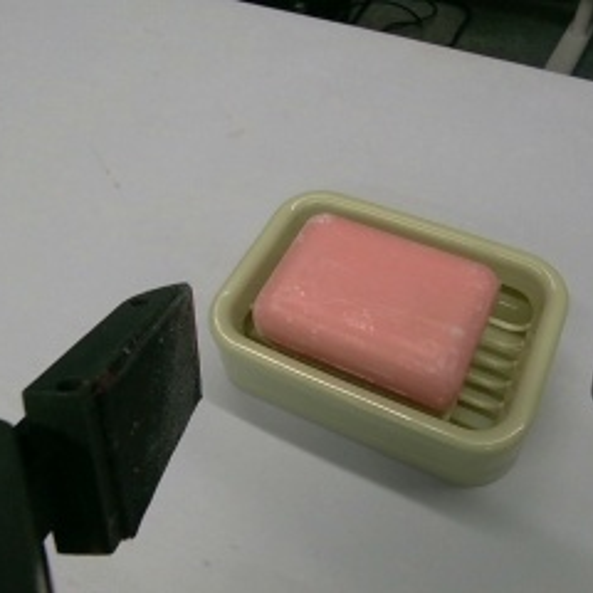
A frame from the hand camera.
A ruler laid along the pink soap bar located at <374, 302> would read about 7.5cm.
The width of the pink soap bar located at <374, 302> is 5.2cm.
